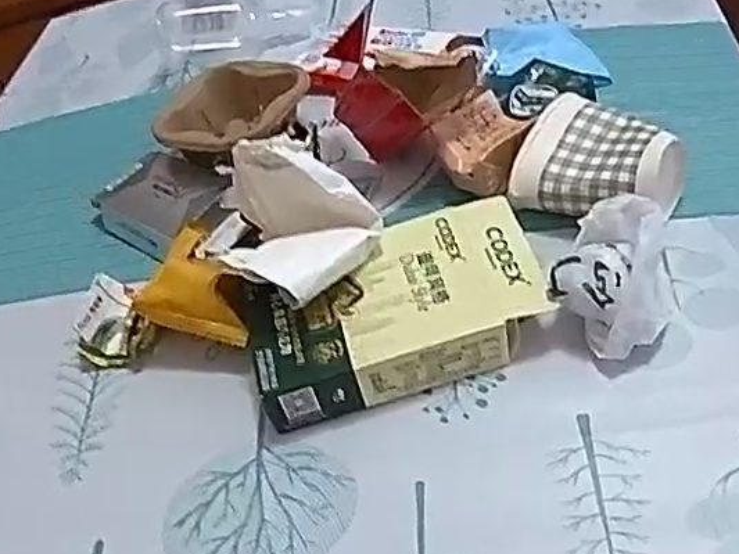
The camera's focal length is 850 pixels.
The white plastic bag at (610,279) appears at a camera distance of 39.9 centimeters.
The white plastic bag at (610,279) is roughly 5.8 centimeters across.
